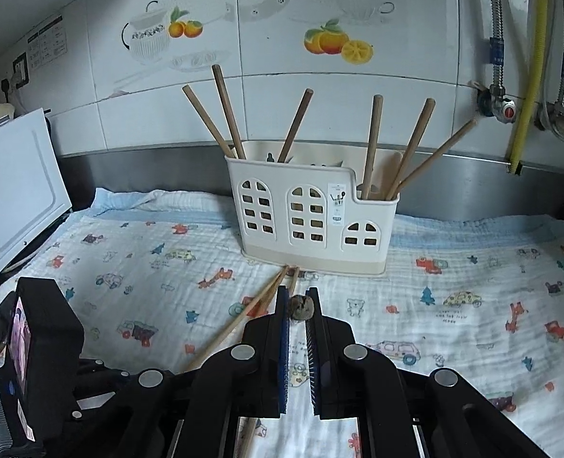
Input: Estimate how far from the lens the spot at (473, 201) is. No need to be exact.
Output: Roughly 0.41 m.
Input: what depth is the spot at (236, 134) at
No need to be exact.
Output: I'd say 0.30 m.
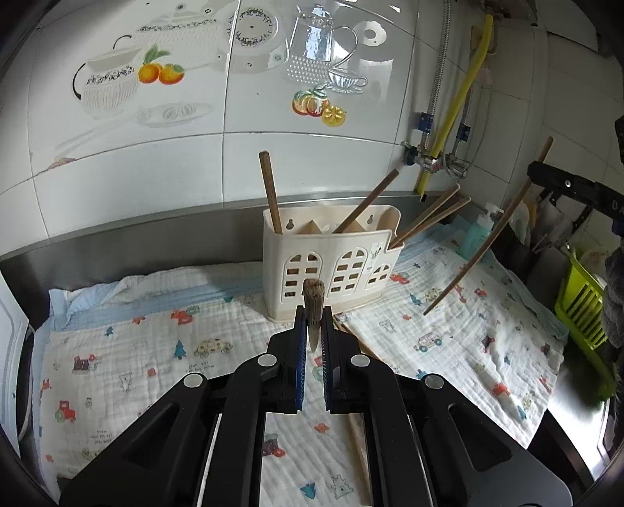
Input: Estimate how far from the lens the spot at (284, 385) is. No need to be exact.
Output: Roughly 0.07 m.
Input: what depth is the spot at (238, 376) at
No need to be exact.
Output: I'd say 0.07 m.
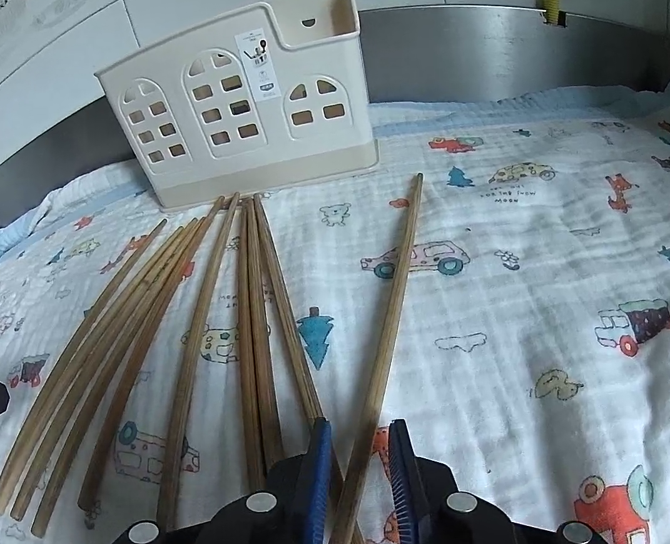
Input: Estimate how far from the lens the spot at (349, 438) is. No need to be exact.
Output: Roughly 0.13 m.
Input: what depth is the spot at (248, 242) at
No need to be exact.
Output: I'd say 0.23 m.
